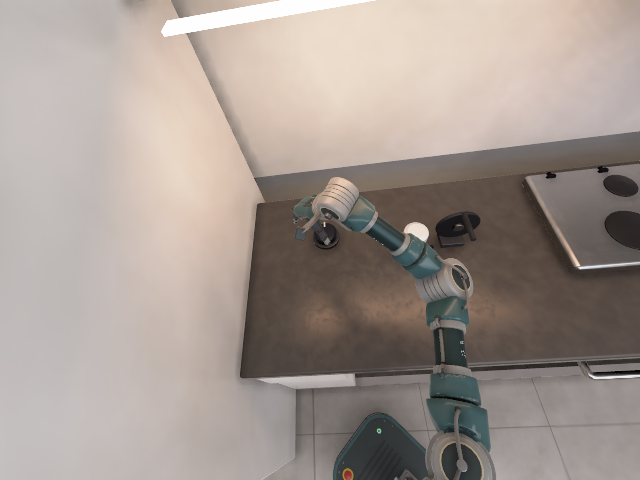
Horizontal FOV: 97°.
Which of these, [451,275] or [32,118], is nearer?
[32,118]

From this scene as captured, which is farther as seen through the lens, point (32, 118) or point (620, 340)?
point (620, 340)

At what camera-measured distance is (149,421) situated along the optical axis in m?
0.503

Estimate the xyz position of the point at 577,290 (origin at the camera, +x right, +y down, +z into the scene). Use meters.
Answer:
(0.809, 0.159, 0.894)

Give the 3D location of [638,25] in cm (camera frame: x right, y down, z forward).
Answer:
(93.8, -63.2, 83.8)

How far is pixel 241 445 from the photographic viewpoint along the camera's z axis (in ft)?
2.836

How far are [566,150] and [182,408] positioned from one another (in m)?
1.916

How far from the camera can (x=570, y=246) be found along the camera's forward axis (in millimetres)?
923

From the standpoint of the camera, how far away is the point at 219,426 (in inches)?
29.31

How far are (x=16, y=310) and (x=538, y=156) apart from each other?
75.56 inches

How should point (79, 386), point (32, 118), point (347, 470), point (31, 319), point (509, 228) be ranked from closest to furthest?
point (31, 319) < point (32, 118) < point (79, 386) < point (509, 228) < point (347, 470)

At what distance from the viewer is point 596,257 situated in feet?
2.933

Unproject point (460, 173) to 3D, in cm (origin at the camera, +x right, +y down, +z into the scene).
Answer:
(76.2, -36.1, 154.3)

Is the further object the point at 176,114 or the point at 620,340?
the point at 620,340

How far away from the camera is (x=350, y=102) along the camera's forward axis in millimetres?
1015

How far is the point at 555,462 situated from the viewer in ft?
4.464

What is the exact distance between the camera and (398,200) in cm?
116.0

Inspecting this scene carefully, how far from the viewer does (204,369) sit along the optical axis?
0.699m

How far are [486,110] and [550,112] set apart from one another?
253mm

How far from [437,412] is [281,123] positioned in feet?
3.300

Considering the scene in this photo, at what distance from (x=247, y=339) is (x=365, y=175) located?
40.05 inches

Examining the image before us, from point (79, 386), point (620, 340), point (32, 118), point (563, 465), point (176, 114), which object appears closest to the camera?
point (32, 118)

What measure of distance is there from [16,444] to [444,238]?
42.34 inches
